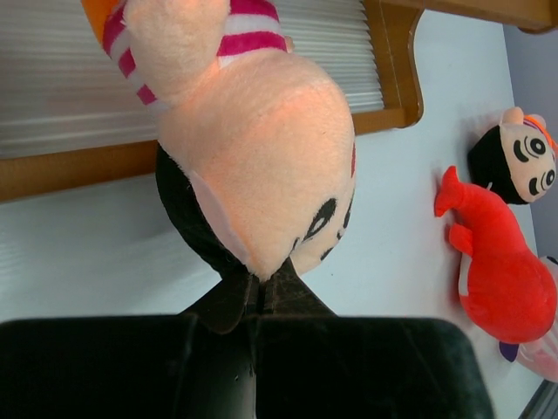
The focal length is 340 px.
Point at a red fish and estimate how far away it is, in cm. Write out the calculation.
Location: (508, 291)
Edge pixels: (441, 186), (536, 338)
Apparent size = sqrt((536 - 441)**2 + (338 - 186)**2) = 179 px
Real size ~ 20.1 cm
Depth = focal length * real size / apparent size = 340 * 20.1 / 179 = 38.2 cm
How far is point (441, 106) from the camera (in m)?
0.46
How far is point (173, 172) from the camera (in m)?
0.13
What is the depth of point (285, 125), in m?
0.11
